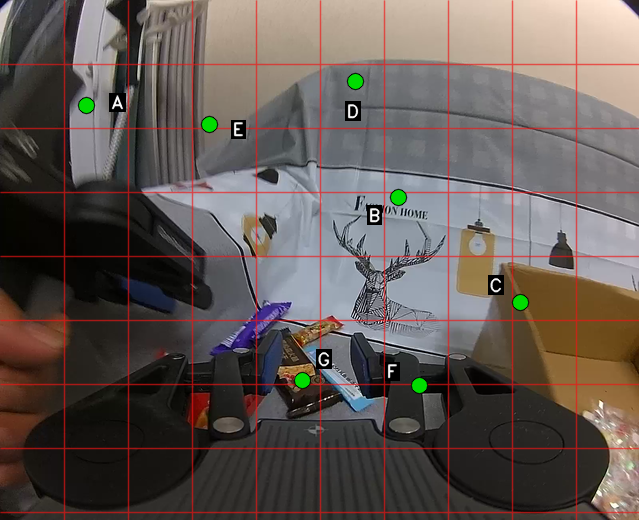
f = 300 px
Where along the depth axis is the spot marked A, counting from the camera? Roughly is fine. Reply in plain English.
635 mm, roughly.
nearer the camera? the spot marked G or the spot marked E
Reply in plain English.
The spot marked G sits closer.
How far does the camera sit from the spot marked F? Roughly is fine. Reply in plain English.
That's 74 mm.
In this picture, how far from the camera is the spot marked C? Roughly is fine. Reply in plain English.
Maybe 198 mm.
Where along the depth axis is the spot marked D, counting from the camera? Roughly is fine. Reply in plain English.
Its depth is about 510 mm.
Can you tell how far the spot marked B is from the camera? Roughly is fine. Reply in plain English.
I'd estimate 493 mm.
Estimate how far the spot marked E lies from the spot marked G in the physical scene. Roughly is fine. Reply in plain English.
Just about 886 mm.
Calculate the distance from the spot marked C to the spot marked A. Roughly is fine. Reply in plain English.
Around 1152 mm.
